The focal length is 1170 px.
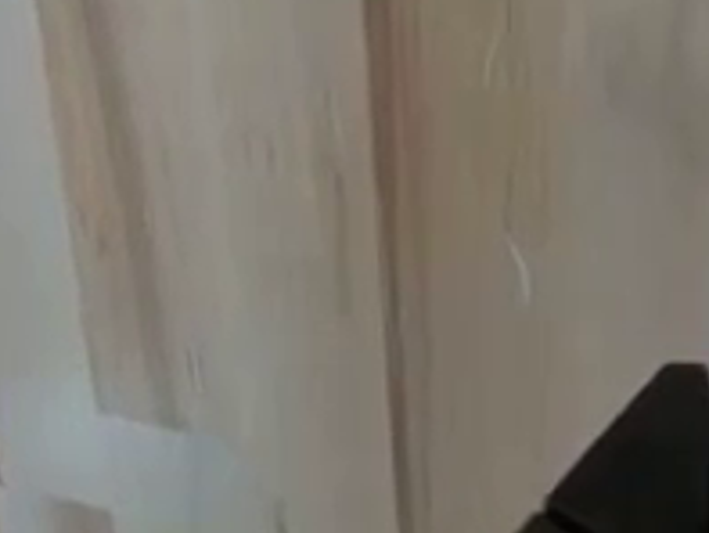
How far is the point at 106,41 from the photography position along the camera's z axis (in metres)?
0.29

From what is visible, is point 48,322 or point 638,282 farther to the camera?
point 48,322

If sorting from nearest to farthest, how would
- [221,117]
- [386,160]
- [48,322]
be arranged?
[386,160], [221,117], [48,322]

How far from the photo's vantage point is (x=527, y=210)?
0.24m

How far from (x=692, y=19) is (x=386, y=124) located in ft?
0.24

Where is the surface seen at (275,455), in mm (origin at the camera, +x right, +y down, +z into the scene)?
(-18, 46, 300)

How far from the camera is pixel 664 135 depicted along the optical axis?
0.22m

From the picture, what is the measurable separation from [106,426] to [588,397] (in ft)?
0.47

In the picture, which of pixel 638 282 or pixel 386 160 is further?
pixel 386 160

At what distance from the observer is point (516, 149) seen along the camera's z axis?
0.24 m

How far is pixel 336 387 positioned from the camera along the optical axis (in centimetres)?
28.2

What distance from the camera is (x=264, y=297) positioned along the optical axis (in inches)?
11.27

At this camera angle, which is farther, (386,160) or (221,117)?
(221,117)

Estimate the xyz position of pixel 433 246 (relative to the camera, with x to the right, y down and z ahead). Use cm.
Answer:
(1.8, -0.4, 25.5)

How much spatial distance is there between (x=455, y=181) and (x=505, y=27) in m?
0.04

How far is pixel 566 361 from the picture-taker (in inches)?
9.64

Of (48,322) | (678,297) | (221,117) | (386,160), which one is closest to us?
(678,297)

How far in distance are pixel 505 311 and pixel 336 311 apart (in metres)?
0.04

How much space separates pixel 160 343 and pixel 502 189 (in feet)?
0.36

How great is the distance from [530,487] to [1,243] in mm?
158

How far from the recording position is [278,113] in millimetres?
268

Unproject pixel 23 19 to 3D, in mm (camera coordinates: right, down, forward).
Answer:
(-77, -60, 304)

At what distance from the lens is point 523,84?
0.23 meters
